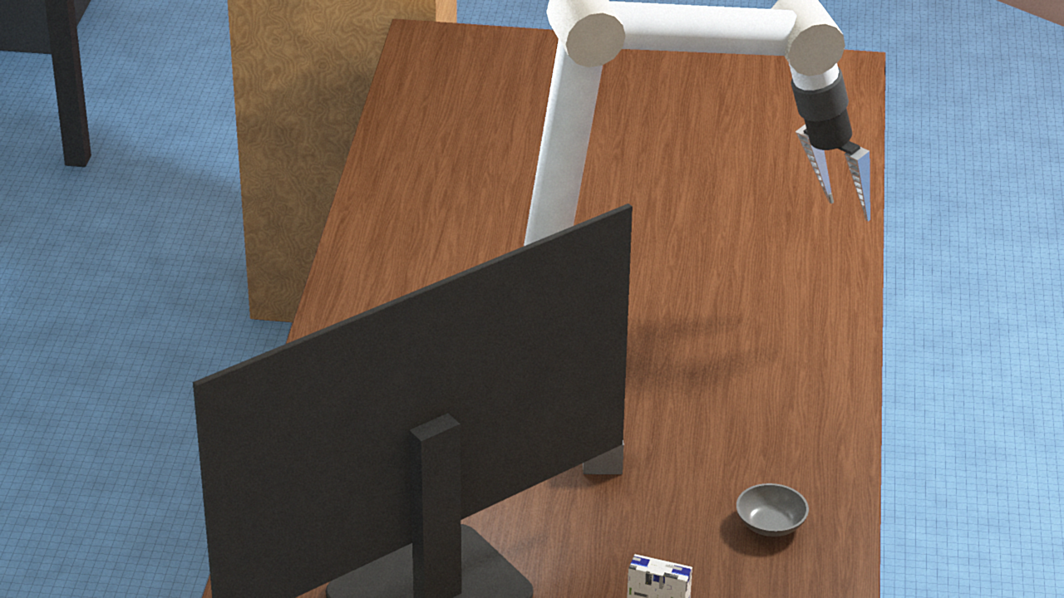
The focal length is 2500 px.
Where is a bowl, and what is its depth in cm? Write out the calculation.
Location: (772, 509)
Edge pixels: (737, 509), (808, 509)
Apparent size = 808 - 737 = 71 px
Actual size ≈ 9.1 cm
Distance from the camera = focal length × actual size / apparent size = 2500 × 9.1 / 71 = 320.4 cm
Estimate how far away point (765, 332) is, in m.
3.549
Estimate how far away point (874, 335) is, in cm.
354.5
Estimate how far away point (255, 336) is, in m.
4.681
